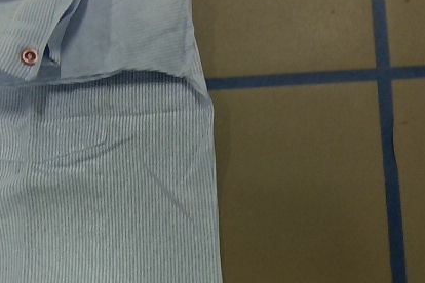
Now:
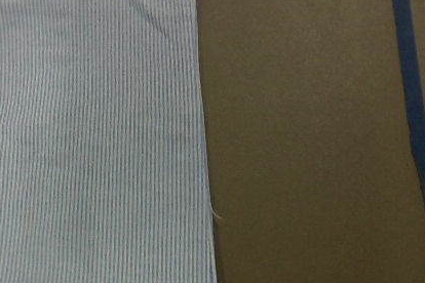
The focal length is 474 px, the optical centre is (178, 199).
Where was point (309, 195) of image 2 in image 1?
out of view
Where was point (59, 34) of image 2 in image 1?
[96, 211]
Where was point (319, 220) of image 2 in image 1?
out of view
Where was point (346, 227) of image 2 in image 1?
out of view
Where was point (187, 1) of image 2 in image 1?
[208, 188]
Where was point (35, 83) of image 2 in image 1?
[77, 256]
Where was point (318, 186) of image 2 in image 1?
out of view
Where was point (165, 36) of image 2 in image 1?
[190, 220]
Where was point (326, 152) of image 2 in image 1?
out of view
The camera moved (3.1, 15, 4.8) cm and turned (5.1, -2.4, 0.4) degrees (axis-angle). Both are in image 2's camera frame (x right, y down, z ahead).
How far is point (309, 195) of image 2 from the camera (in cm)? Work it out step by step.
In image 1: out of view, so can't triangulate
Depth ≈ 26.5 cm
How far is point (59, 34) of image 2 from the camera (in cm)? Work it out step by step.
In image 1: (96, 211)
Lens distortion: small
Without the rotation = (96, 211) rotated by (-5.1, 2.4, -0.4) degrees = (116, 254)
Shift in y = 254 - 34 = 220 px
Pixels from centre = 254 - 199 = 55 px
Depth = (focal length × move down - pixels from centre × move ahead) / shift = (474 × 15 - 55 × 4.8) / 220 = (7110 - 264) / 220 = 6846 / 220 = 31.1 cm
